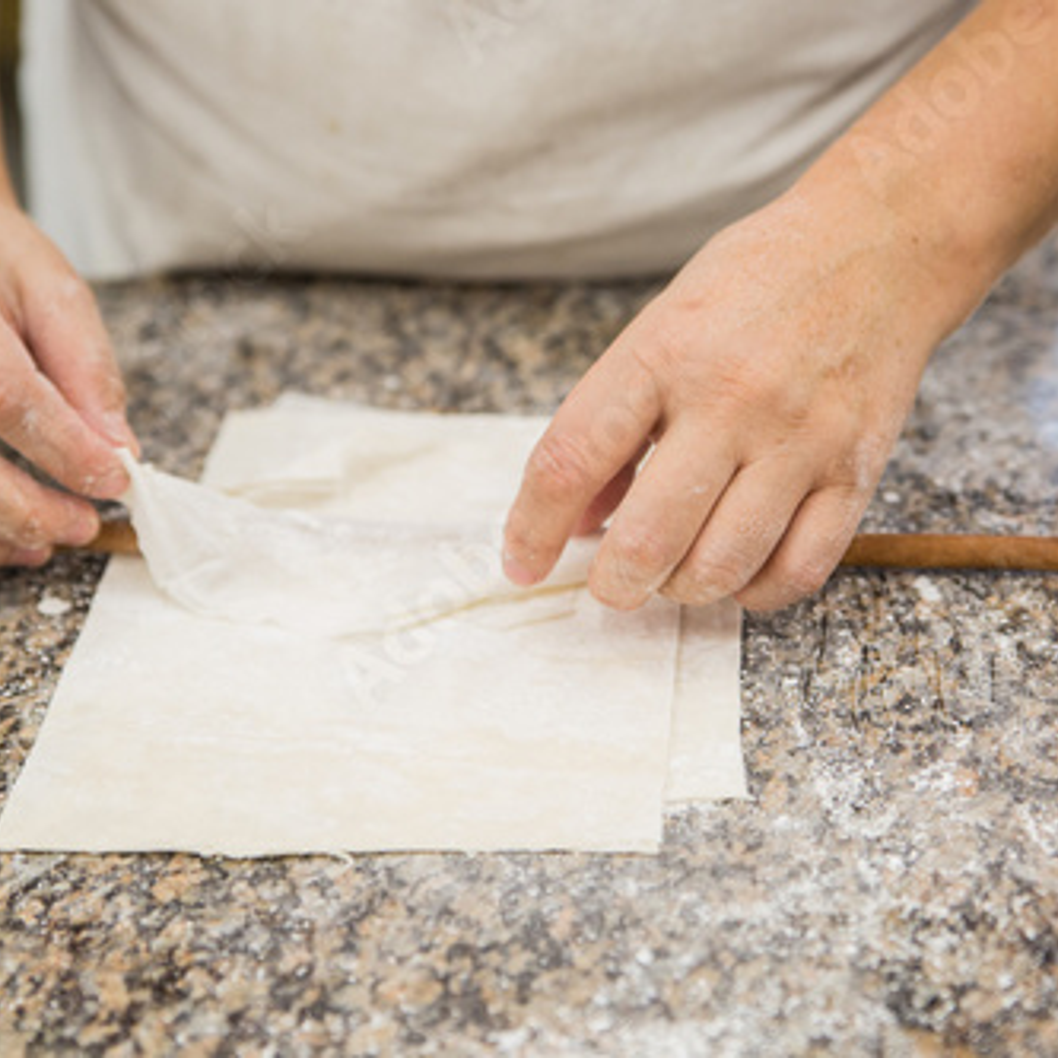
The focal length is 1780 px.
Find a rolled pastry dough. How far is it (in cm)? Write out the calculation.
Pixel: (366, 662)
Edges: (74, 656), (735, 675)
Size in pixels = √((735 − 74)² + (675 − 656)²) = 661 px
Real size ≈ 19.2 cm
Depth = focal length × real size ÷ size in pixels = 1780 × 19.2 ÷ 661 = 51.7 cm
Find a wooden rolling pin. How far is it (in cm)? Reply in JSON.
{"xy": [935, 551], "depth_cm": 54.4}
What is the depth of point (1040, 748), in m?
0.489
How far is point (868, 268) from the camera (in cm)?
51.4
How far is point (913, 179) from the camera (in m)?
0.525
